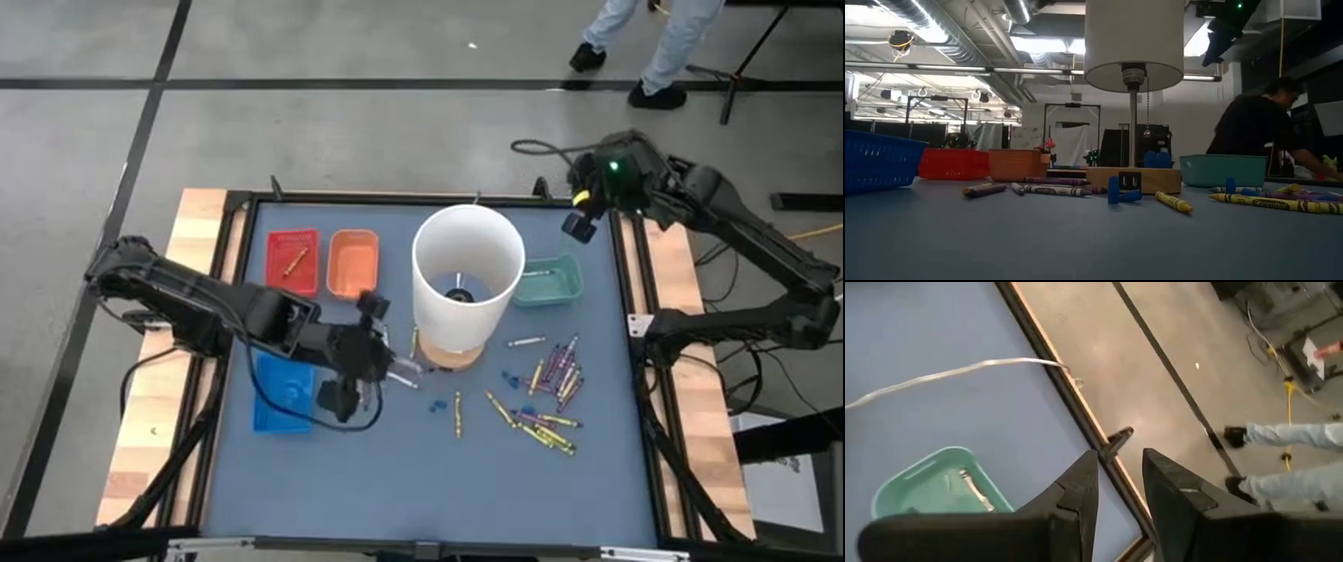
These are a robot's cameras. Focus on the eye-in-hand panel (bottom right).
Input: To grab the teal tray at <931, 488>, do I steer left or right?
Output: left
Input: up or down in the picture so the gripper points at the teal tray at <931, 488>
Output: down
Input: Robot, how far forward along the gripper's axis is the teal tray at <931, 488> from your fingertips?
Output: 17.0 centimeters
